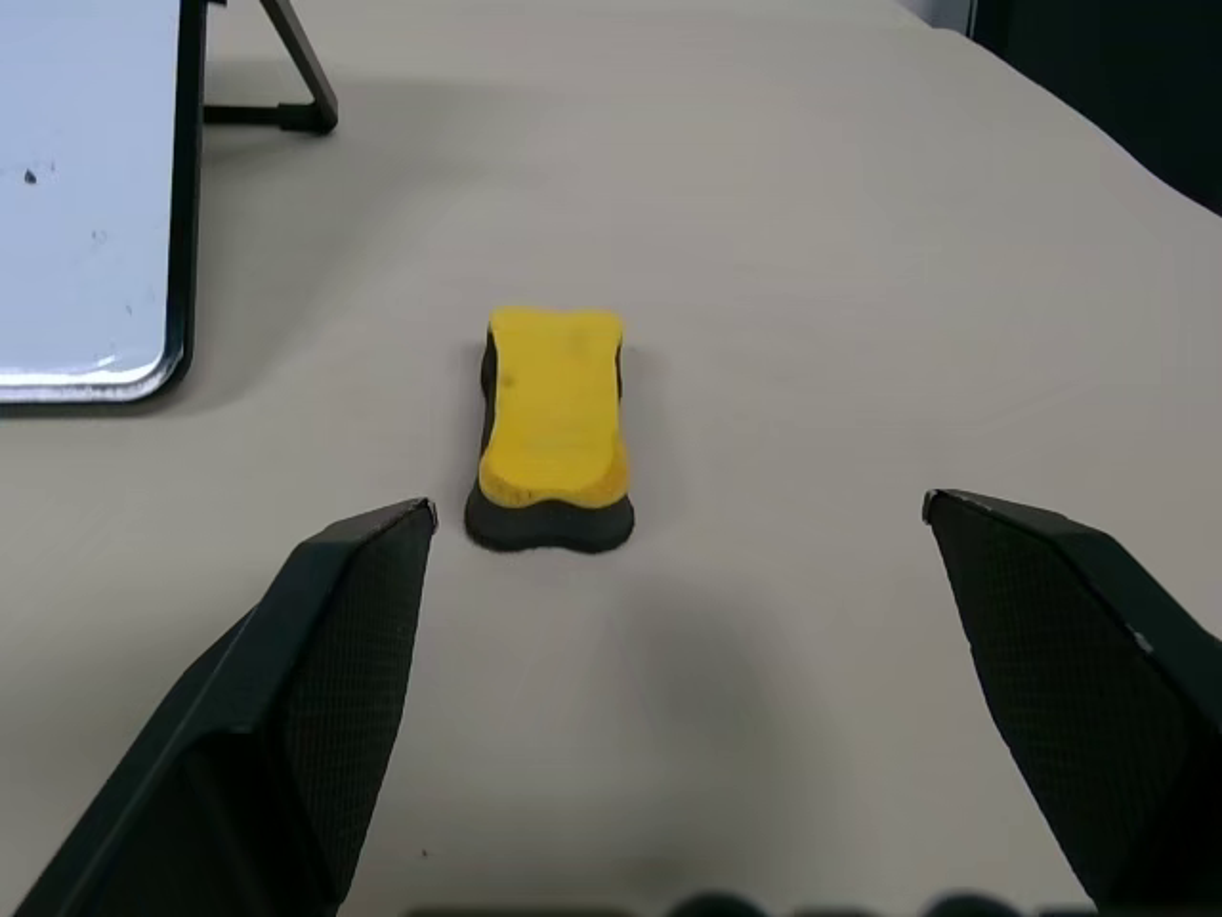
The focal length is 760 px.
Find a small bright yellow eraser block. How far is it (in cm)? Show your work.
Position in the image: (554, 447)
Edges: (495, 407), (617, 407)
Size in pixels = 617 − 495 = 122 px
Actual size ≈ 2.8 cm
Distance = focal length × actual size ÷ size in pixels = 760 × 2.8 ÷ 122 = 17.4 cm
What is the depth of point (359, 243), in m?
0.241
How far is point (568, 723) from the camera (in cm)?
13.3
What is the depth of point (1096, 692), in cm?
6.8
